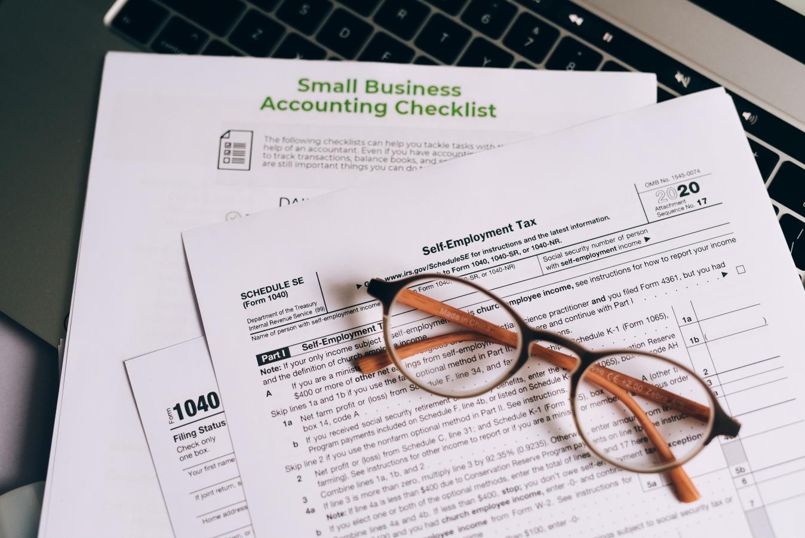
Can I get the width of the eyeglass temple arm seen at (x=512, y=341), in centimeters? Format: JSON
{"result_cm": 0.8}
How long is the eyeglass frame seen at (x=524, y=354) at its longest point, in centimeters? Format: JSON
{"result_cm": 13.5}
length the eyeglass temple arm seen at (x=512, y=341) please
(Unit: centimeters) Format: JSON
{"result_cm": 12.3}
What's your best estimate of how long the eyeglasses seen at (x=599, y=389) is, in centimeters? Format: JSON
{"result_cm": 13.7}
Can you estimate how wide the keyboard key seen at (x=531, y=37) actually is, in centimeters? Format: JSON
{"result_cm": 1.5}
